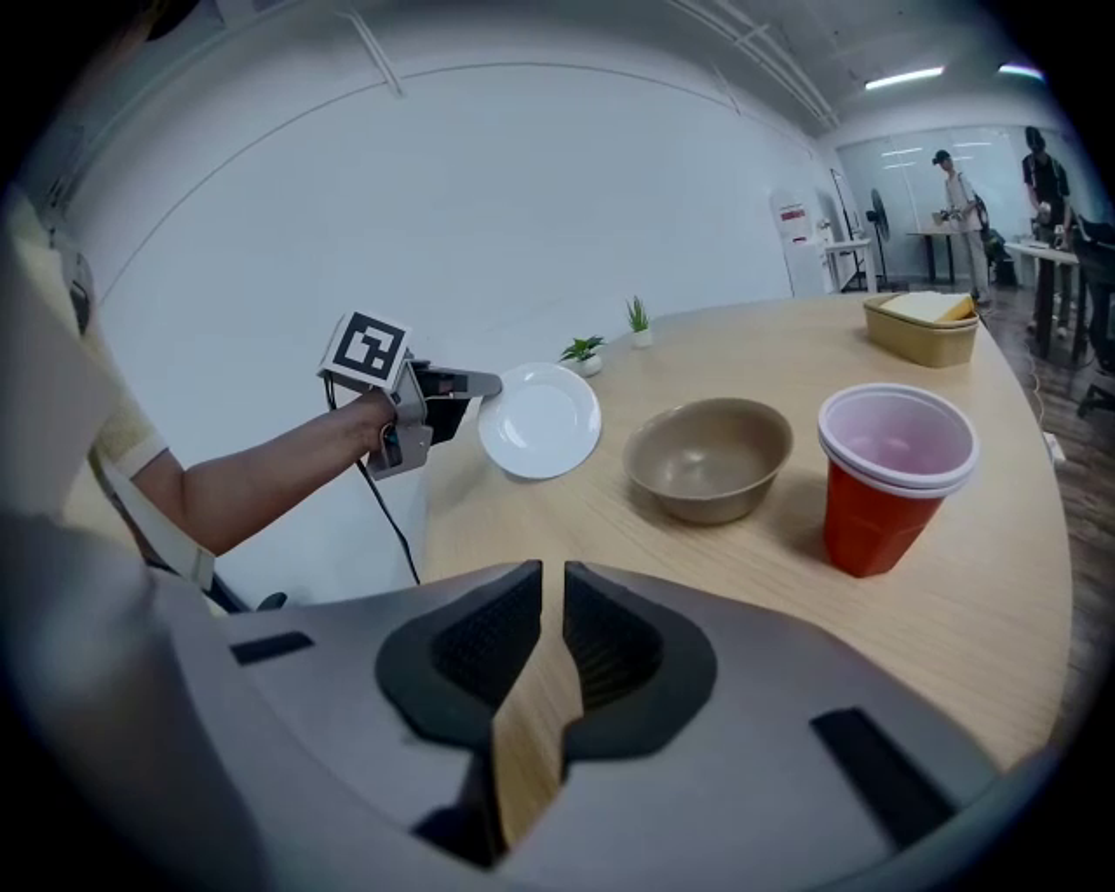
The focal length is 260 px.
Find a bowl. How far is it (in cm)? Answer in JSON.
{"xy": [709, 460], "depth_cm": 21.1}
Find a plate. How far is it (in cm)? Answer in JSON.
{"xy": [540, 429], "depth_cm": 32.6}
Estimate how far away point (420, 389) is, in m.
0.246
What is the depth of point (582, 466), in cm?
30.2
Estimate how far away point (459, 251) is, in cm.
71.4
